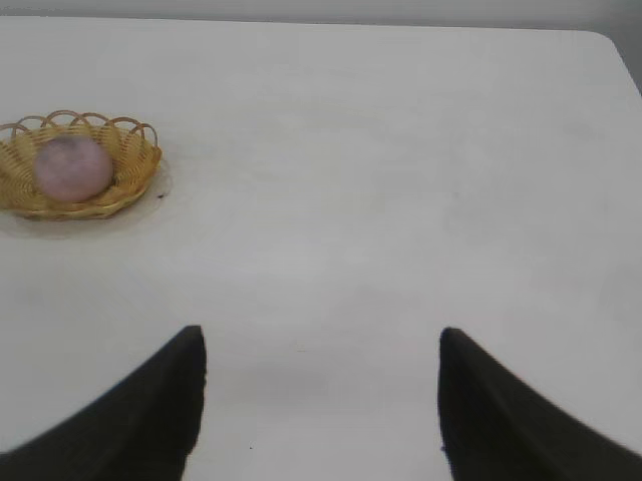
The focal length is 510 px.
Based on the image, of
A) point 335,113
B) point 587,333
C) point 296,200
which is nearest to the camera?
point 587,333

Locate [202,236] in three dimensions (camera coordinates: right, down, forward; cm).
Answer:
(-9.9, 0.6, 41.6)

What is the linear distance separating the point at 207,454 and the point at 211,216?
0.192 metres

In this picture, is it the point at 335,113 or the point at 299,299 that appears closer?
the point at 299,299

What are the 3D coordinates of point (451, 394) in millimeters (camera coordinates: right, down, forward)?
(27, 35, 110)

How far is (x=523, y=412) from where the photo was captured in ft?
0.277

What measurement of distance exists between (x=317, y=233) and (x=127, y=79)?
0.998 feet

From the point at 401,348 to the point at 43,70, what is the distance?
1.638 feet

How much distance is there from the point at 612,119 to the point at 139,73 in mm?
495

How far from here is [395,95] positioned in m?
0.544

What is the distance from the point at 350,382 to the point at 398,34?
1.485 feet

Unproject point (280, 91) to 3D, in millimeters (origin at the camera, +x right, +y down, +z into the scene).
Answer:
(-47, -148, 550)

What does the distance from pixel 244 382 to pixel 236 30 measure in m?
0.460

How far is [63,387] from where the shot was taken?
13.11 inches

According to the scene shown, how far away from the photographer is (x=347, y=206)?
1.436 ft

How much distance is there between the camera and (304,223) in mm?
425

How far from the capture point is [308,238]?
414mm

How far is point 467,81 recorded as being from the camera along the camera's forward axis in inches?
22.01

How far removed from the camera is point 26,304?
0.375 metres

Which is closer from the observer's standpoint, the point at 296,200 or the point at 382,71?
the point at 296,200

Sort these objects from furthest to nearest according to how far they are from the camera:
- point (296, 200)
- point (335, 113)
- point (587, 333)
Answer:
point (335, 113) > point (296, 200) > point (587, 333)

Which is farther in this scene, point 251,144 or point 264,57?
point 264,57

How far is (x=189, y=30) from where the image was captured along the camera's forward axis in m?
0.634
